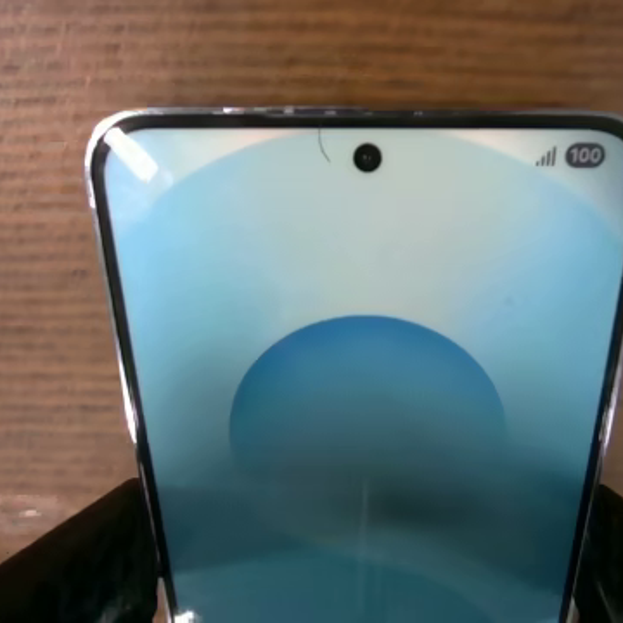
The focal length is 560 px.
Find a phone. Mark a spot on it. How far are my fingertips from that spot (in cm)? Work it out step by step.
Where the fingertips would meet: at (363, 512), depth ≈ 9.5 cm
Phone: at (374, 262), depth ≈ 7.7 cm
Forward = object depth - fingertip depth = 7.7 - 9.5 = -1.8 cm
Right of the fingertips ≈ 0.2 cm
Down from the fingertips ≈ -4.1 cm
Distance = √(forward² + right² + down²) = √((-1.8)² + 0.2² + (-4.1)²) = 4.5 cm
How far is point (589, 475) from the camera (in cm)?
8.8
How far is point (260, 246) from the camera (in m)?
0.076
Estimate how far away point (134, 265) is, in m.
0.077
